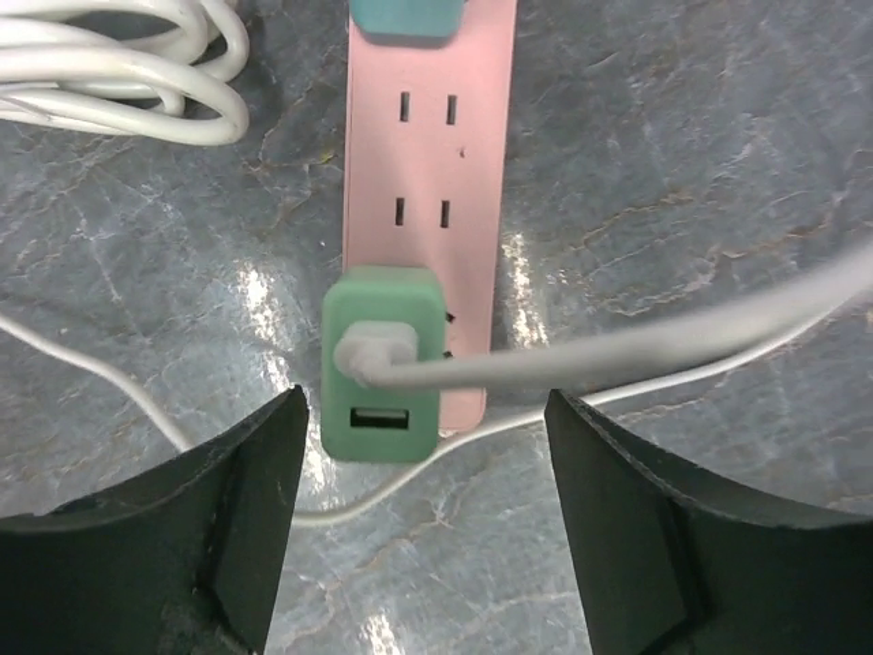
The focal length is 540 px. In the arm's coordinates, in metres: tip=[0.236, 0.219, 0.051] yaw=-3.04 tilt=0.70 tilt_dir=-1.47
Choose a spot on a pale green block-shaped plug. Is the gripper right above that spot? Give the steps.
Pale green block-shaped plug: at (368, 423)
Where the gripper would land: (427, 403)
Offset right in the image ~ -0.013 m
Offset up in the image ~ 0.005 m (as if seen from straight overhead; perspective puts the point's pixel below the landing spot)
Image right, in the arm's axes = (cos(yaw), sin(yaw)) = (cos(-3.04), sin(-3.04)) = (-0.995, -0.101)
Image up, in the arm's axes = (-sin(yaw), cos(yaw)) = (0.101, -0.995)
Move = offset right * image right + offset up * image up = -0.013 * (-0.995, -0.101) + 0.005 * (0.101, -0.995) = (0.013, -0.004) m
Target = tip + move = (0.236, 0.219) + (0.013, -0.004) = (0.249, 0.215) m
Length of the move = sqrt(0.013**2 + (-0.004)**2) = 0.014 m
Lined up (within 0.02 m)? 0.014 < 0.02, so yes
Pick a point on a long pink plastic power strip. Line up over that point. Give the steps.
Long pink plastic power strip: at (428, 108)
Where the gripper would land: (427, 403)
Offset right in the image ~ 0.001 m
Offset up in the image ~ 0.080 m
Image right, in the arm's axes = (cos(yaw), sin(yaw)) = (cos(-3.04), sin(-3.04)) = (-0.995, -0.101)
Image up, in the arm's axes = (-sin(yaw), cos(yaw)) = (0.101, -0.995)
Move = offset right * image right + offset up * image up = 0.001 * (-0.995, -0.101) + 0.080 * (0.101, -0.995) = (0.007, -0.080) m
Target = tip + move = (0.236, 0.219) + (0.007, -0.080) = (0.243, 0.139) m
Length of the move = sqrt(0.007**2 + (-0.080)**2) = 0.080 m
Lined up before moving (within 0.02 m)? 0.080 >= 0.02, so no
